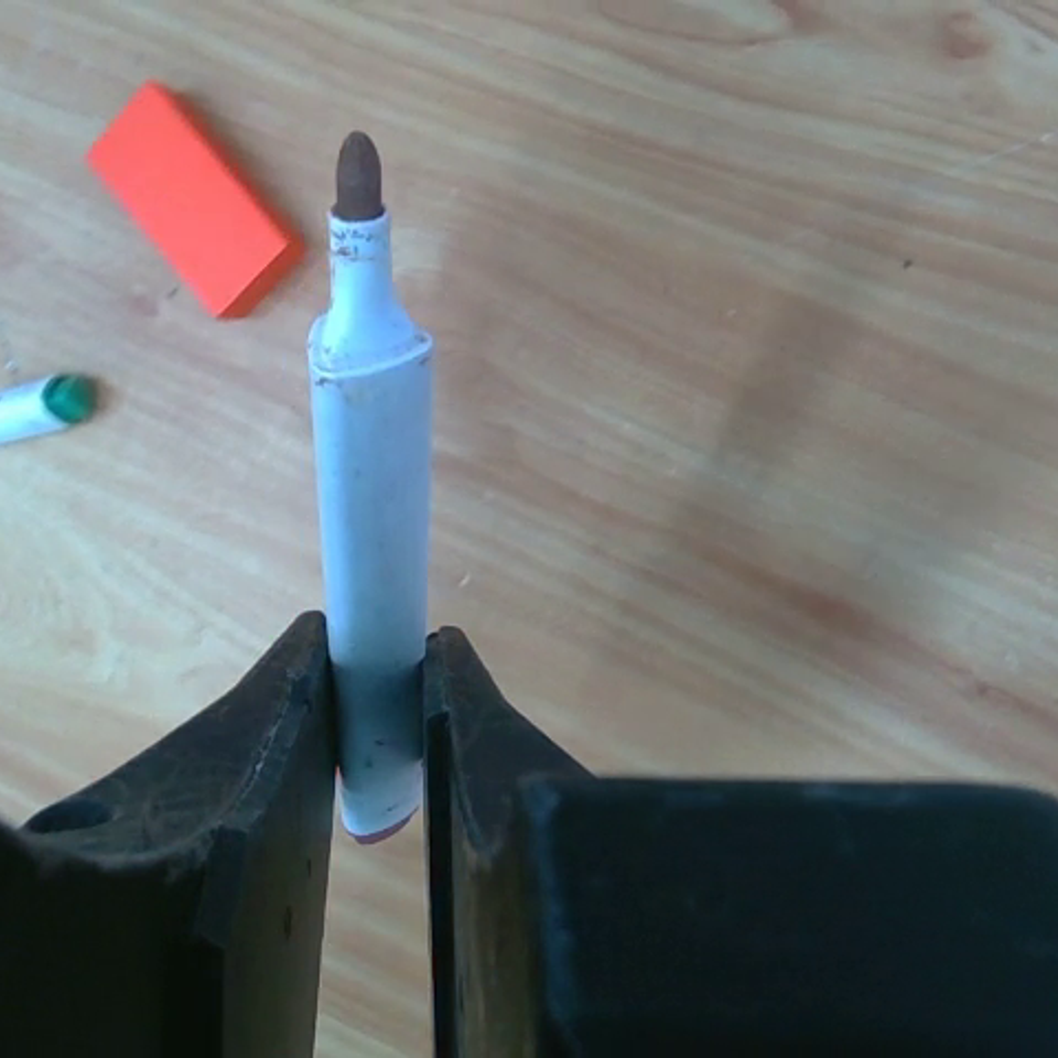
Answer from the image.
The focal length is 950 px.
From end to end, how long is the orange-red block (centimeters)? Leave out the unit.
5

What distance separates the orange-red block near (210,225) from the pen near (371,351) (centimeters)? Leave out the unit.
13

For the pen near (371,351) and the orange-red block, which is farther from the camera?
orange-red block

